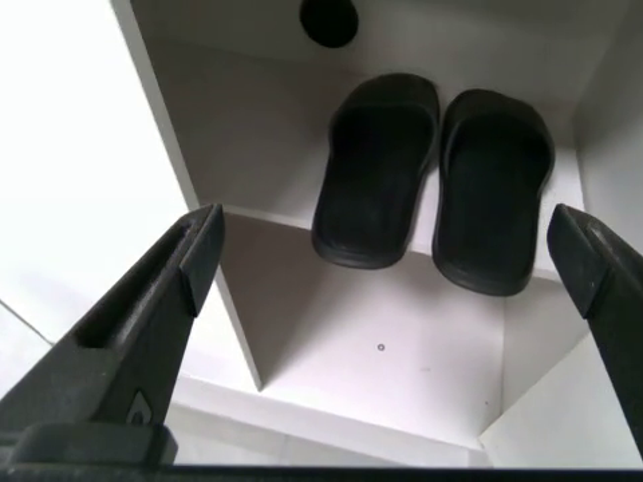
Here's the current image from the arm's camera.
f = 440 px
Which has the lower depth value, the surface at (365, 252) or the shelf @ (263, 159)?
The surface at (365, 252)
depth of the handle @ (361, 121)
I can't answer that: there isn't a handle in the photo.
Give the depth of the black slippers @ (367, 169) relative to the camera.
Around 33 cm
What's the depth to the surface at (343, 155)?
Around 34 cm
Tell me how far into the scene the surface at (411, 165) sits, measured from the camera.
Around 33 cm
